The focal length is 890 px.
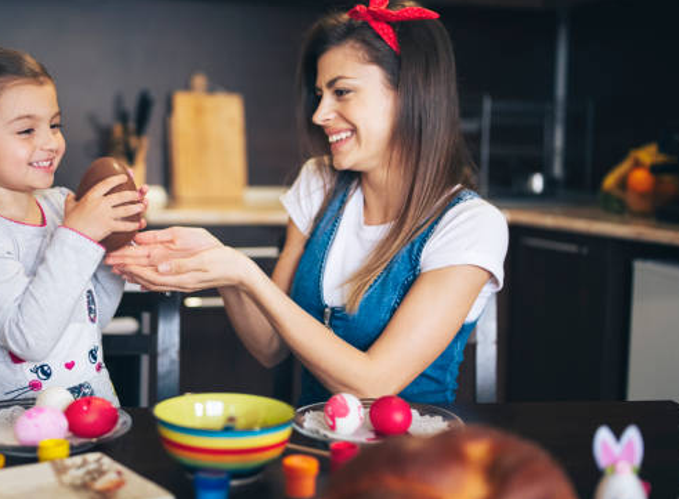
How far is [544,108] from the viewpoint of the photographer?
3.61 m

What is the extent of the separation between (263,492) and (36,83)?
33.8 inches

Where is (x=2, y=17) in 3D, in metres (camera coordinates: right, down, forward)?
(-1.22, -0.84, 3.14)

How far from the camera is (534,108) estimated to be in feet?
11.9

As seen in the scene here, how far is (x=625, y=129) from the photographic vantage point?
3.45 metres

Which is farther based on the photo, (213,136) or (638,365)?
(213,136)

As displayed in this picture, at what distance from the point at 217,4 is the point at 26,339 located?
2372 millimetres

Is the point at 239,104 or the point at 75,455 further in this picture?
the point at 239,104

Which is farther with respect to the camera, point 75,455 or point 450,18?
point 450,18

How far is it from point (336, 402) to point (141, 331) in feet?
5.82

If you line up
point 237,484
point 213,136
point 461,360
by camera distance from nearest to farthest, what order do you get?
point 237,484
point 461,360
point 213,136

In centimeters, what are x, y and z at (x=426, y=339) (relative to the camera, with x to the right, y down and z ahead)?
(13, 13, 133)

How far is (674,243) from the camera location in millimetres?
2424

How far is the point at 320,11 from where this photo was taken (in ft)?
11.2

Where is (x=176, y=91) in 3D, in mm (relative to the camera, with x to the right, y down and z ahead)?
(-616, -595, 3313)

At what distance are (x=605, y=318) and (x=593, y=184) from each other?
3.39 ft

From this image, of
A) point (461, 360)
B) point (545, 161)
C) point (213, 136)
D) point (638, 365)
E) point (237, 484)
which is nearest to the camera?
point (237, 484)

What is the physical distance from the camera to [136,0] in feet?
10.8

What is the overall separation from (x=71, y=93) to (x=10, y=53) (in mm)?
1897

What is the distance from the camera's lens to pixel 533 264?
304cm

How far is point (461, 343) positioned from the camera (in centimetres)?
150

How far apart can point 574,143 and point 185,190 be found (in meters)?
1.67

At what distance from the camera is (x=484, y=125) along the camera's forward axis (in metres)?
3.39
